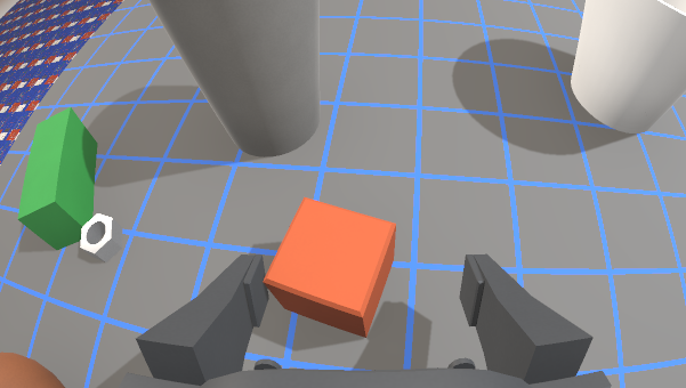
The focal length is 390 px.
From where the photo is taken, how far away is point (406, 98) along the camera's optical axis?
0.200 m

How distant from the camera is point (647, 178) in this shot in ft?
0.522

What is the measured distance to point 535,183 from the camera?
165 mm

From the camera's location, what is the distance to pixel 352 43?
23.0 cm

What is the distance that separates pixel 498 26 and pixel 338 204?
0.568ft

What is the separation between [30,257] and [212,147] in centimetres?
12.4

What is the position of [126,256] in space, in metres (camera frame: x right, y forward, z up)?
(-0.102, 0.162, -0.029)

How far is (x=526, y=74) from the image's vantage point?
20.5 centimetres

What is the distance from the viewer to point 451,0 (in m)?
0.255

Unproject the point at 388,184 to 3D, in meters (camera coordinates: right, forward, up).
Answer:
(0.020, 0.171, 0.004)

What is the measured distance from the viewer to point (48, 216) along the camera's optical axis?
0.147 metres

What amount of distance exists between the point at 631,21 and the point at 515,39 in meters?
0.104

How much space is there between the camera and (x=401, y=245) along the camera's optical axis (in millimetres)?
155

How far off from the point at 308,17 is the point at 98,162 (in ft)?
0.498
